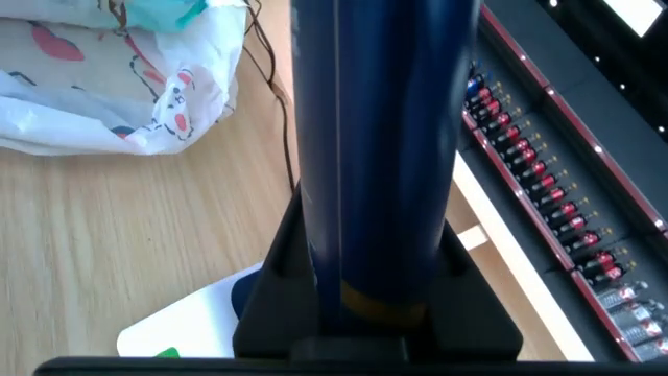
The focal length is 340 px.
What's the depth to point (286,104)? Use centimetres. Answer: 52.3
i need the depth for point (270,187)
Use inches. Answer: 13.3
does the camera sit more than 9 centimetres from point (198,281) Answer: yes
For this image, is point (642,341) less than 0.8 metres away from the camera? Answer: no
